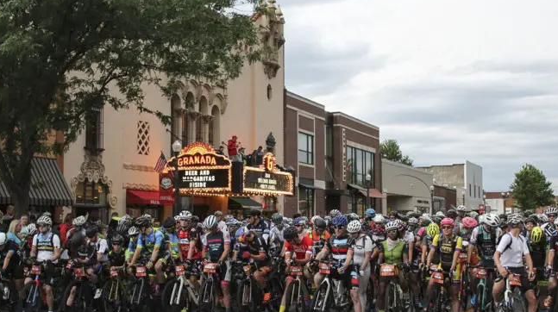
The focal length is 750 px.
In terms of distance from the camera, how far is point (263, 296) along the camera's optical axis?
14835 millimetres

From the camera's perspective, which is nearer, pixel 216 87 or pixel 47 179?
pixel 47 179

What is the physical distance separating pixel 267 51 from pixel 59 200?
31.8 ft

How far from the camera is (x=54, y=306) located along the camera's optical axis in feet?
52.3

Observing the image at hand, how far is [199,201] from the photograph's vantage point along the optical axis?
1383 inches

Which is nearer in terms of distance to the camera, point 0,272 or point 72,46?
point 0,272

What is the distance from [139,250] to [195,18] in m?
6.91

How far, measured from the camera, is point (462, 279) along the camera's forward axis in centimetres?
1447

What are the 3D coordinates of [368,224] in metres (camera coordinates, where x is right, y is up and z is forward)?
(2.15, -1.64, 17.95)

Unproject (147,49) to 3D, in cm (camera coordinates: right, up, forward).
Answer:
(-341, 277, 1954)

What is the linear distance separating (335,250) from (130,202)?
60.8ft

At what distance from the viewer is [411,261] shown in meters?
14.8

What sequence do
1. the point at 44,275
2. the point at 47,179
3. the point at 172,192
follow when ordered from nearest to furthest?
the point at 44,275
the point at 47,179
the point at 172,192

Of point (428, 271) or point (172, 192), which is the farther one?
point (172, 192)

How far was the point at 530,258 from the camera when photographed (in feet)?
39.4

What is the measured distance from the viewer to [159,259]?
14.8 meters

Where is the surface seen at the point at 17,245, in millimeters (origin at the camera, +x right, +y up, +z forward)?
(-5464, -1867, 15697)

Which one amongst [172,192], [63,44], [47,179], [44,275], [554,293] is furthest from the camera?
[172,192]

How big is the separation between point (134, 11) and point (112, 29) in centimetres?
103

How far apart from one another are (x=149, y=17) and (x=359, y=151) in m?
37.7

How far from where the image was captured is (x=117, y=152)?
99.3 feet

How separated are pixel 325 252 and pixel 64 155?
53.5ft

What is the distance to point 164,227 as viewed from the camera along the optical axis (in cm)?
1526
